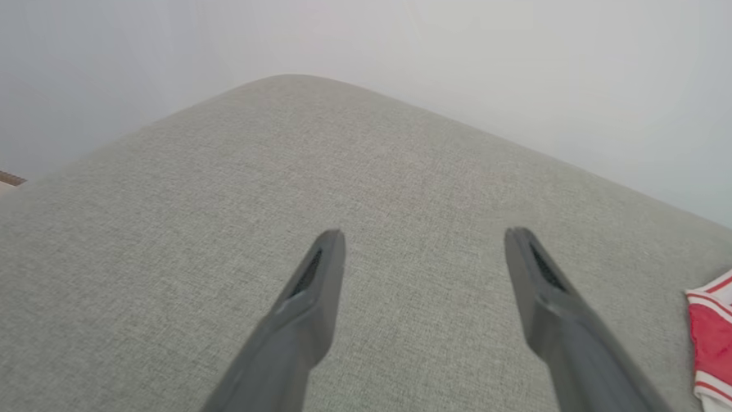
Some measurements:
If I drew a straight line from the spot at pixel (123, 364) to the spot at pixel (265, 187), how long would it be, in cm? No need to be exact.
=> 15
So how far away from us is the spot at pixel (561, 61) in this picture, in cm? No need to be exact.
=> 53
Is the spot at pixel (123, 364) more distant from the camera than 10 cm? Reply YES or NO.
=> YES
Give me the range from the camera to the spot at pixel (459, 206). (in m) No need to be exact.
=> 0.32
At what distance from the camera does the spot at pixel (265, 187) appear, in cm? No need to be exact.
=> 32
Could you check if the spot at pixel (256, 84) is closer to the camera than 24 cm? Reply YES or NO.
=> NO
